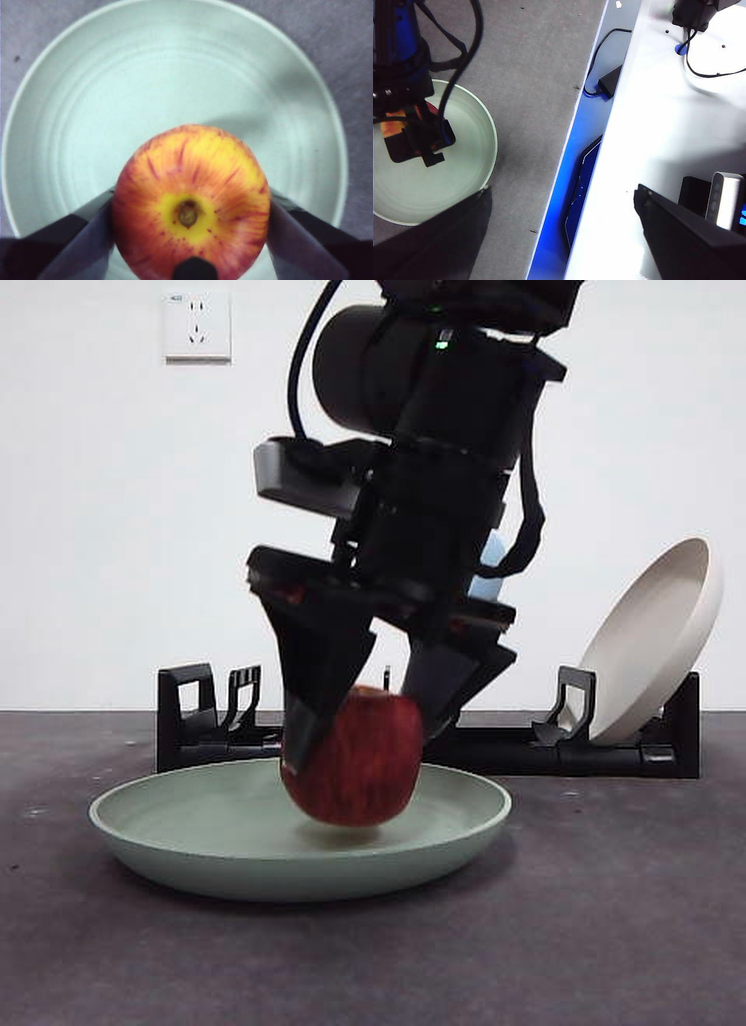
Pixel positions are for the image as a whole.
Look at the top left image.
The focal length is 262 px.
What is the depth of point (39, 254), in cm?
6.7
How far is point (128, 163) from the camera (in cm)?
10.5
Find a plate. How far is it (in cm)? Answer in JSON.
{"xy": [175, 70], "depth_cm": 17.5}
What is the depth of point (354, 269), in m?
0.07
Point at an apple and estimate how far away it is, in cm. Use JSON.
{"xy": [191, 199], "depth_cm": 9.5}
